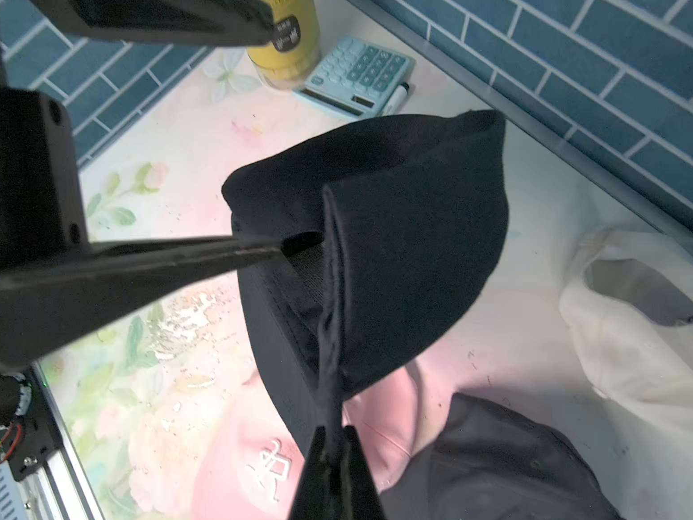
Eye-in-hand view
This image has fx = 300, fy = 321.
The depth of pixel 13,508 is 0.369 m.
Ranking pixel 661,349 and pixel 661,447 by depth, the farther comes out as pixel 661,447.
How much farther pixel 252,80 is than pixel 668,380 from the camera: 0.239 m.
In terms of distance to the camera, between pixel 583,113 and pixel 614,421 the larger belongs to pixel 583,113.
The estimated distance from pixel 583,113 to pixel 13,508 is 0.872 m.
